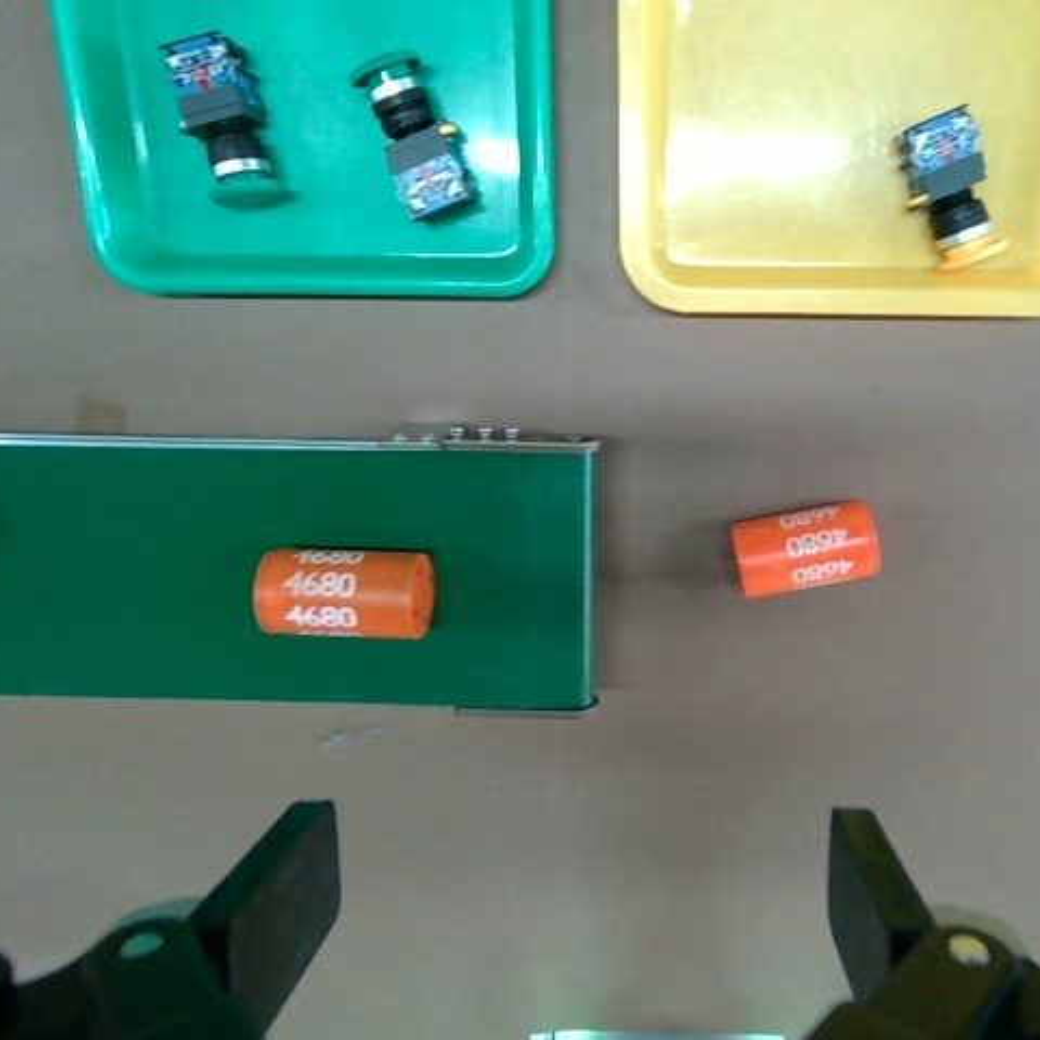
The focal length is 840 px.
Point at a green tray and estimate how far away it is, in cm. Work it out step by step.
Location: (317, 261)
Opposite edges: (74, 149), (553, 149)
Apparent span = 553 − 74 = 479 px
Real span ≈ 25.4 cm
Depth = focal length × real span ÷ apparent span = 840 × 25.4 ÷ 479 = 44.5 cm
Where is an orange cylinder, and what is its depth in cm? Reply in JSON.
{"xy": [341, 592], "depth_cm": 43.5}
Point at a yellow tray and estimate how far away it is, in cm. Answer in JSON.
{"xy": [815, 215], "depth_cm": 47.0}
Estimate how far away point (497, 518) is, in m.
0.45
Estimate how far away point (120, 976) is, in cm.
10.0
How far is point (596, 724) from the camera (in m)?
0.57
